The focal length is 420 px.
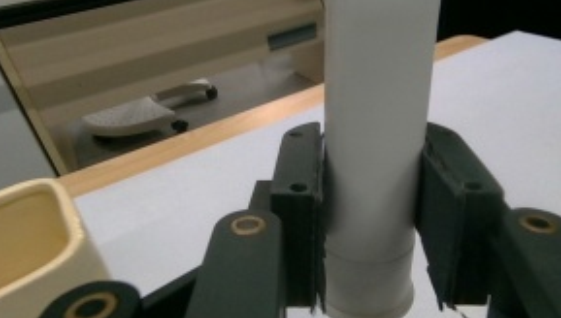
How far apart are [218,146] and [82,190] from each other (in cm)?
14.6

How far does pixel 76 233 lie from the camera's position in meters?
0.178

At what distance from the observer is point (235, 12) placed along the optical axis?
1425 millimetres

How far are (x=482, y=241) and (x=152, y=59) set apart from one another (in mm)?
1429

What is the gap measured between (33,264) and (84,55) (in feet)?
3.993

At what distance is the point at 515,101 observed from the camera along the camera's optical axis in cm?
42.0

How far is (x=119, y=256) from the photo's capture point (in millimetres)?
332

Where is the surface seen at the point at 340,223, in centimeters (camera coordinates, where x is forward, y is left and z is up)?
(9.4, -1.4, -1.4)

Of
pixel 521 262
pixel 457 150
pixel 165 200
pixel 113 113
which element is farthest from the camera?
pixel 113 113

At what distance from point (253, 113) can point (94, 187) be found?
0.649ft

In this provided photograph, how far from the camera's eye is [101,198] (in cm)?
40.2

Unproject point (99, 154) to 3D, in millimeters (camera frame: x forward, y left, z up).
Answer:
(1771, 718, 23)

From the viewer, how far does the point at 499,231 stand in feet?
0.227

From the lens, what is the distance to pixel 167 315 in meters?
0.071

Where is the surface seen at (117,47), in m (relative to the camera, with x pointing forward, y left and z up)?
(1.327, 0.496, 0.344)

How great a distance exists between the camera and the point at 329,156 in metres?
0.091

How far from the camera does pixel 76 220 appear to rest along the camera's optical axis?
0.612ft

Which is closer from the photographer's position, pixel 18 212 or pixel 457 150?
pixel 457 150

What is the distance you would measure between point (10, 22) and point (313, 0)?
3.145 feet

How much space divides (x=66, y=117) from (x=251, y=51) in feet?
2.063

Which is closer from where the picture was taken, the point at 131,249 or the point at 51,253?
the point at 51,253

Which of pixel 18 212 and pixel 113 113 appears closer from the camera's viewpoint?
pixel 18 212

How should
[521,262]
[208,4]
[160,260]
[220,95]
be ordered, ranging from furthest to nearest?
[220,95]
[208,4]
[160,260]
[521,262]
